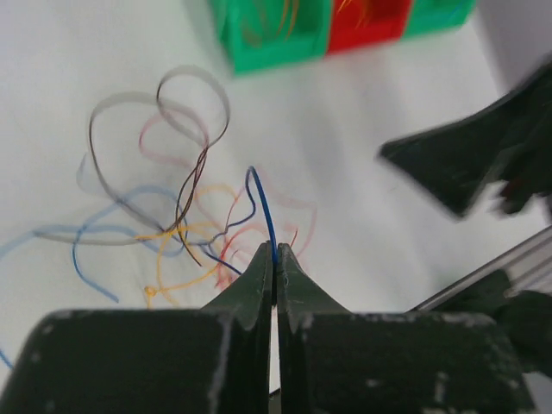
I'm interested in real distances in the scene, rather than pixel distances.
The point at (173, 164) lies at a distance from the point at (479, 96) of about 48.4 cm.
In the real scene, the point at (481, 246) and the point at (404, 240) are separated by 14.3 cm, point to point.
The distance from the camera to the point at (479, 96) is 53.5 cm.
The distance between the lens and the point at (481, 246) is 51.6 cm.
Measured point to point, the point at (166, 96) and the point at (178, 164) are 8.1 cm apart.
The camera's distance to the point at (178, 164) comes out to 39.0 cm.
